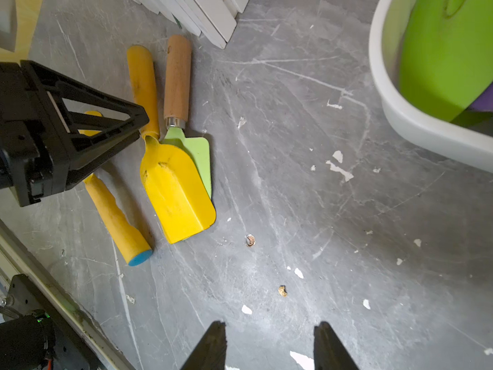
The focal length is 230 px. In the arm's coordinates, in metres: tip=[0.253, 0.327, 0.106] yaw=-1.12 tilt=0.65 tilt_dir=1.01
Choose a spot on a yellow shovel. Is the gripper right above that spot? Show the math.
Yellow shovel: pixel (177, 189)
Where the gripper would land: (312, 280)
Error right in the picture ≈ -0.121 m
Error up in the picture ≈ 0.072 m
Picture right, in the arm's axes = (cos(yaw), sin(yaw)) = (cos(-1.12), sin(-1.12)) = (0.436, -0.900)
Picture up, in the arm's axes = (-sin(yaw), cos(yaw)) = (0.900, 0.436)
Move = error right × picture right + error up × picture up = -0.121 × (0.436, -0.900) + 0.072 × (0.900, 0.436) = (0.012, 0.140) m
Goal = tip + move = (0.253, 0.327) + (0.012, 0.140) = (0.265, 0.467) m
Distance to move = √(0.012² + 0.140²) = 0.141 m
Lined up (within 0.02 m)? 0.141 ≥ 0.02, so no
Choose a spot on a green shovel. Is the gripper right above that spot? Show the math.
Green shovel: pixel (200, 154)
Where the gripper would land: (312, 280)
Error right in the picture ≈ -0.105 m
Error up in the picture ≈ 0.105 m
Picture right, in the arm's axes = (cos(yaw), sin(yaw)) = (cos(-1.12), sin(-1.12)) = (0.436, -0.900)
Picture up, in the arm's axes = (-sin(yaw), cos(yaw)) = (0.900, 0.436)
Move = error right × picture right + error up × picture up = -0.105 × (0.436, -0.900) + 0.105 × (0.900, 0.436) = (0.049, 0.140) m
Goal = tip + move = (0.253, 0.327) + (0.049, 0.140) = (0.302, 0.467) m
Distance to move = √(0.049² + 0.140²) = 0.148 m
Lined up (within 0.02 m)? 0.148 ≥ 0.02, so no
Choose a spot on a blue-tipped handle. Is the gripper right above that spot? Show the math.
Blue-tipped handle: pixel (117, 221)
Where the gripper would land: (312, 280)
Error right in the picture ≈ -0.199 m
Error up in the picture ≈ 0.044 m
Picture right, in the arm's axes = (cos(yaw), sin(yaw)) = (cos(-1.12), sin(-1.12)) = (0.436, -0.900)
Picture up, in the arm's axes = (-sin(yaw), cos(yaw)) = (0.900, 0.436)
Move = error right × picture right + error up × picture up = -0.199 × (0.436, -0.900) + 0.044 × (0.900, 0.436) = (-0.047, 0.198) m
Goal = tip + move = (0.253, 0.327) + (-0.047, 0.198) = (0.206, 0.525) m
Distance to move = √((-0.047)² + 0.198²) = 0.204 m
Lined up (within 0.02 m)? 0.204 ≥ 0.02, so no
